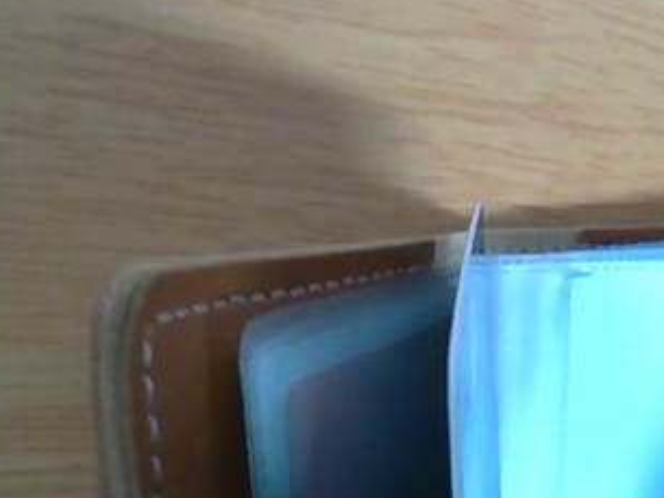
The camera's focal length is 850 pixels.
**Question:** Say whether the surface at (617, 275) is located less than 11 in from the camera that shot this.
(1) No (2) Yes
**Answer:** 2

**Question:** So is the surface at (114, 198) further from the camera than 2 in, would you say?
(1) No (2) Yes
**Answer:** 2

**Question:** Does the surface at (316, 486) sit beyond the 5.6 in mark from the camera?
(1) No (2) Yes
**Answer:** 1

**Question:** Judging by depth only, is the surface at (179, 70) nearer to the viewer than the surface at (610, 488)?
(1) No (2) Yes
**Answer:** 2

